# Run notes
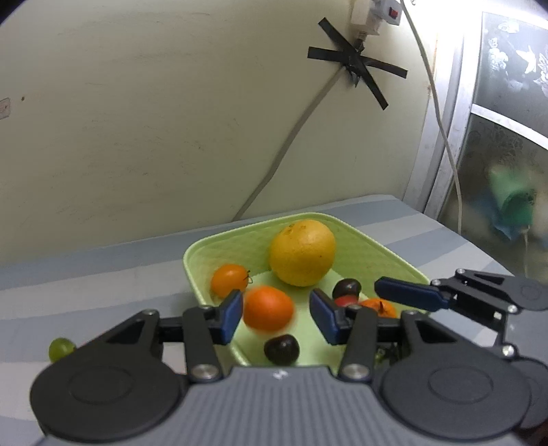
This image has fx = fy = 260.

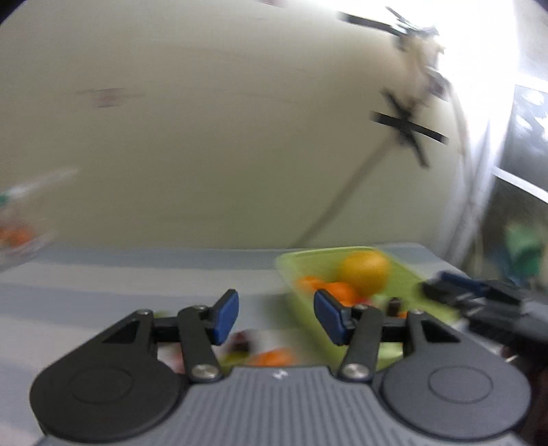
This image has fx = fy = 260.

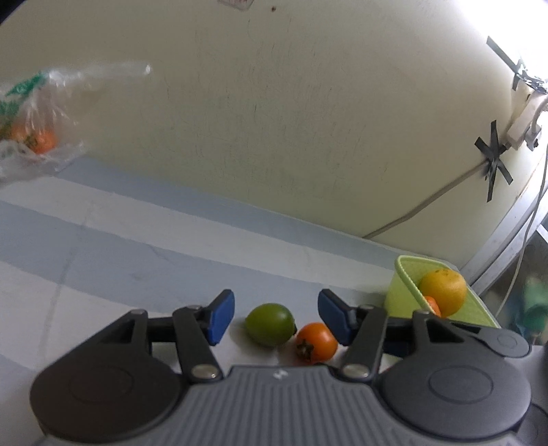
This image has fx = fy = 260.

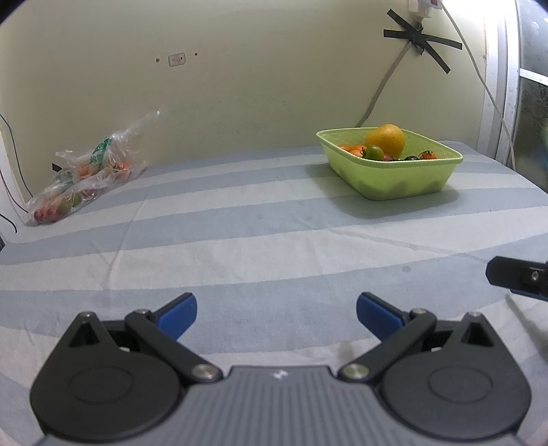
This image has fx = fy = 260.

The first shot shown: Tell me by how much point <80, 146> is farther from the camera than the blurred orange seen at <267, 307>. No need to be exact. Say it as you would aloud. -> Six centimetres
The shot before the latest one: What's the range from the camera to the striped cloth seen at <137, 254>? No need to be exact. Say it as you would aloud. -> Seventeen centimetres
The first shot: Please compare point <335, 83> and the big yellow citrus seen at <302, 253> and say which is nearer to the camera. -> The big yellow citrus seen at <302, 253>
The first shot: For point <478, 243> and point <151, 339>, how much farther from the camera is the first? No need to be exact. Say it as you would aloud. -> Forty centimetres
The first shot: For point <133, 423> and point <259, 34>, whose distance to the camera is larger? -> Point <259, 34>
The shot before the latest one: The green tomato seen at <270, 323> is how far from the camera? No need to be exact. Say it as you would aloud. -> Fifteen centimetres
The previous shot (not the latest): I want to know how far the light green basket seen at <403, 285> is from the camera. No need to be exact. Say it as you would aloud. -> Twenty-two centimetres
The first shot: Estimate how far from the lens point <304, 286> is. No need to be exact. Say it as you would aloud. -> Twenty-five centimetres
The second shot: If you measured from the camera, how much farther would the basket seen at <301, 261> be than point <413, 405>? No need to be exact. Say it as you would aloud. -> Twenty-six centimetres
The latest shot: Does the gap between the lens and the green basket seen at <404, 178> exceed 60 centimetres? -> Nope
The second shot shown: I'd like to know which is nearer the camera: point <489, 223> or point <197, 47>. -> Point <197, 47>
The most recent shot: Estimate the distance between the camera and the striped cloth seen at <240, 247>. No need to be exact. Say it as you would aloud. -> Twenty-four centimetres
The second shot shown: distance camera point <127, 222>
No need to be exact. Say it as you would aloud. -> Thirty-two centimetres
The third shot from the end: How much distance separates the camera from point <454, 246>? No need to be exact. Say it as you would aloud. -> Fifty-nine centimetres
